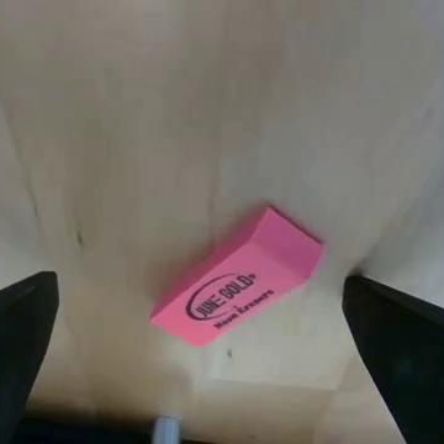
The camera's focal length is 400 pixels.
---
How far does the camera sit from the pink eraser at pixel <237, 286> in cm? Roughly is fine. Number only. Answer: 10
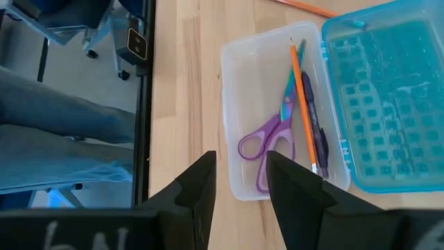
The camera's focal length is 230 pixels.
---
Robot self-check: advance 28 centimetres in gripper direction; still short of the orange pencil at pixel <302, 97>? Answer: No.
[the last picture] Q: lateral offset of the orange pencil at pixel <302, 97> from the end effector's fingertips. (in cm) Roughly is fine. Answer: right 9
